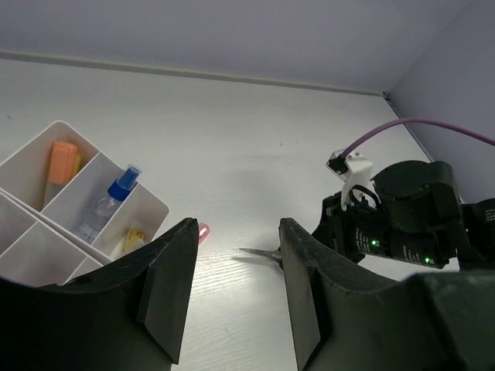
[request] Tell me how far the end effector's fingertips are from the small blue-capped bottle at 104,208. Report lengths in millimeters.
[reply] 251 millimeters
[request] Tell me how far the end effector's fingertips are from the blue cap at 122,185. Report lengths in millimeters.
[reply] 234 millimeters
